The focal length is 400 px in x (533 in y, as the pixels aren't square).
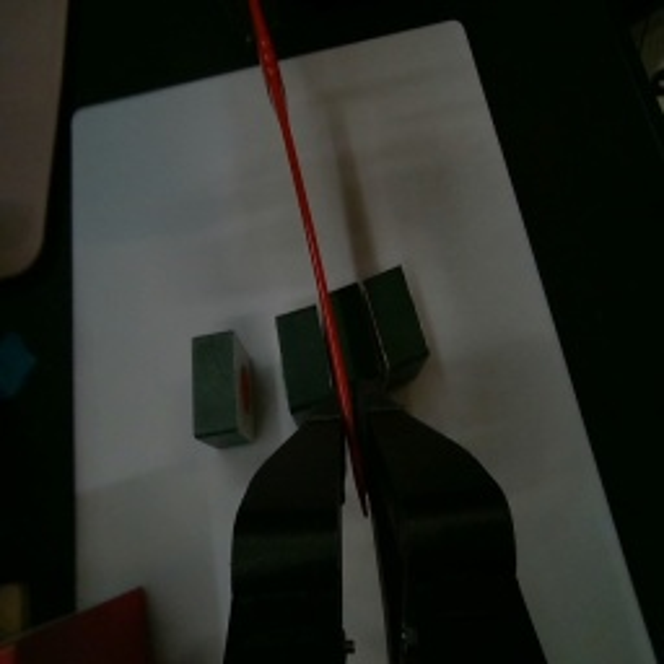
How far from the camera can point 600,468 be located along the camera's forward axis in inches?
7.48

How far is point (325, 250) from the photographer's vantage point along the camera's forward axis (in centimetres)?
22.1

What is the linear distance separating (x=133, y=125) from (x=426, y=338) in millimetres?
201

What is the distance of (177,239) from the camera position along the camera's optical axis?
0.741 feet

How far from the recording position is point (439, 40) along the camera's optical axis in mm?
251

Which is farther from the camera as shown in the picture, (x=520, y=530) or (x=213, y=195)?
(x=213, y=195)

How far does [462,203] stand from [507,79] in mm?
74

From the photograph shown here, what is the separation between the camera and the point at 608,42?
24.7 centimetres

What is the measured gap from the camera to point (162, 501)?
194 millimetres

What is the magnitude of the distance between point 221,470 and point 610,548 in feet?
0.60

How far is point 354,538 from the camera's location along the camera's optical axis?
187 mm

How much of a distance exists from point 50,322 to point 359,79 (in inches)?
8.19

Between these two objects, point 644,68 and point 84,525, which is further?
point 644,68

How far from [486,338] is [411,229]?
0.197 ft

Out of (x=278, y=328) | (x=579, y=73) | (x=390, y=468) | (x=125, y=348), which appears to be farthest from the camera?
(x=579, y=73)

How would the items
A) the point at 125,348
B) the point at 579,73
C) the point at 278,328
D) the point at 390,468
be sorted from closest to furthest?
the point at 390,468 < the point at 278,328 < the point at 125,348 < the point at 579,73

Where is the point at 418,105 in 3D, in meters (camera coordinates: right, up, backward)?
(0.052, 0.106, -0.240)

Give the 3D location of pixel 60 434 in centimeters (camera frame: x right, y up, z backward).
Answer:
(-13.9, -3.7, -20.3)

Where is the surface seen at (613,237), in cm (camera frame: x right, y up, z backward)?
(15.4, 4.2, -21.7)

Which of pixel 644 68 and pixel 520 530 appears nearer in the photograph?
pixel 520 530

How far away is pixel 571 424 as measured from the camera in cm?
19.4

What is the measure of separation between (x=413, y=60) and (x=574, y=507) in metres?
0.21

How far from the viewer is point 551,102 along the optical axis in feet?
0.78
